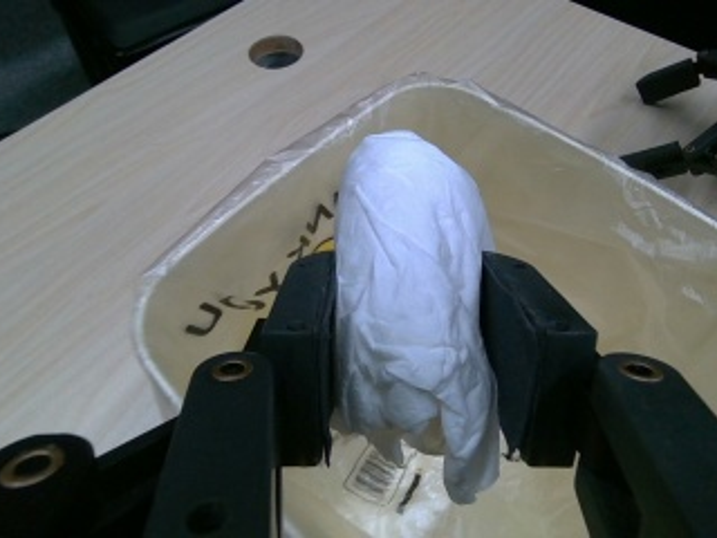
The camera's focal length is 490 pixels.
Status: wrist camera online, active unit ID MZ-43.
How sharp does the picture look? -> The picture looks a little soft and grainy, though the main things in it are still easy to make out.
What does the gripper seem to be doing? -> It seems to be holding a crumpled item over an open bin, either dropping it in or lifting it out.
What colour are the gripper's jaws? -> The gripper's jaws are black.
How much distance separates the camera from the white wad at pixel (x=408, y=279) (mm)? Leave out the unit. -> 91
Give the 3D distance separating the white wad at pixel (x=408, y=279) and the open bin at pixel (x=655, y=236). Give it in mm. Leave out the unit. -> 132
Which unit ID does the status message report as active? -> The active unit ID is MZ-43.
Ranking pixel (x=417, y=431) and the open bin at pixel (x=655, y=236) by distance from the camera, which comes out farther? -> open bin at pixel (x=655, y=236)
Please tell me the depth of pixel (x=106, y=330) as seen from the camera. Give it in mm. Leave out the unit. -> 297
